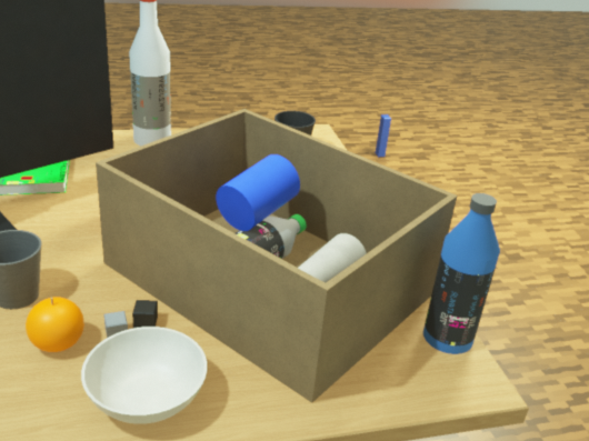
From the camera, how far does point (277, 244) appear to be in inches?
38.70

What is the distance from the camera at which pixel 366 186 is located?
1.00 metres

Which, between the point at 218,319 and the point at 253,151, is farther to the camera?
the point at 253,151

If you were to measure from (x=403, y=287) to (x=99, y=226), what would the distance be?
20.12 inches

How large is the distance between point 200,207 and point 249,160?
0.12 metres

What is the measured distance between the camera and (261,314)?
2.612 ft

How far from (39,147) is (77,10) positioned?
0.728 feet

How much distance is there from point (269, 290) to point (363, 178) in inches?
11.78

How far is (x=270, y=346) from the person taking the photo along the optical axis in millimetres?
807

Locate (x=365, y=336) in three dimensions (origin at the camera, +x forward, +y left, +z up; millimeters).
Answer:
(846, -90, -147)

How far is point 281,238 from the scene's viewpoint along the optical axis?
99.1cm

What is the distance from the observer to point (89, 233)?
3.486 ft

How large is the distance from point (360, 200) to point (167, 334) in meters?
0.37

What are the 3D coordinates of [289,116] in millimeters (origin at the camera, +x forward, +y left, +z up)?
(1368, 10, 216)

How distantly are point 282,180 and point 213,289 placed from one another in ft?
0.72

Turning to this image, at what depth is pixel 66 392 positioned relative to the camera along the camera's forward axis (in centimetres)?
77.9

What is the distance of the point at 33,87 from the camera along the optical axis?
1001 millimetres

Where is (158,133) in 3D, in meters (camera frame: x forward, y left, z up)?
(1.333, 0.274, 0.175)

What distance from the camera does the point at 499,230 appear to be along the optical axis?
268.9 centimetres
